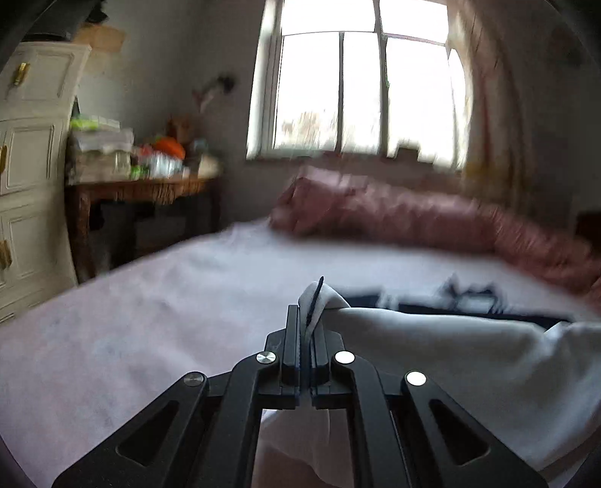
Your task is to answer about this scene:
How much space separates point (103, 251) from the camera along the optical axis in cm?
96.2

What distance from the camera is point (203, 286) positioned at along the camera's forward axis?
1.391 ft

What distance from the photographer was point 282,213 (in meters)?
0.921

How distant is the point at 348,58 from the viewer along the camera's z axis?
115.4cm

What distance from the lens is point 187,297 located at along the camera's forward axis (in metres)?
0.373

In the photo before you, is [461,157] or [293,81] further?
[293,81]

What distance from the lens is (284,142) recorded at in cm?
140.4

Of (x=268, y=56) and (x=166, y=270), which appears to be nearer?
(x=166, y=270)

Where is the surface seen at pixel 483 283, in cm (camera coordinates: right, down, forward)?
(50.7, 10.4, 49.6)

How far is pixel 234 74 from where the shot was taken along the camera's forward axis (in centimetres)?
119.1

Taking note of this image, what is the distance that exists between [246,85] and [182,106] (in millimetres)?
510

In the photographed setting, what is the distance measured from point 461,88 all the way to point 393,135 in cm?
58.7

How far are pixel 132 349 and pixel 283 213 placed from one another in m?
0.757

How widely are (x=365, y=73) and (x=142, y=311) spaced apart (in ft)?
5.274

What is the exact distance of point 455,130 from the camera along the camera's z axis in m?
1.057

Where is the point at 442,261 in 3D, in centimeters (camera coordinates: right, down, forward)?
(46.4, 5.4, 66.5)

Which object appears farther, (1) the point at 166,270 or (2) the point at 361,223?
(2) the point at 361,223
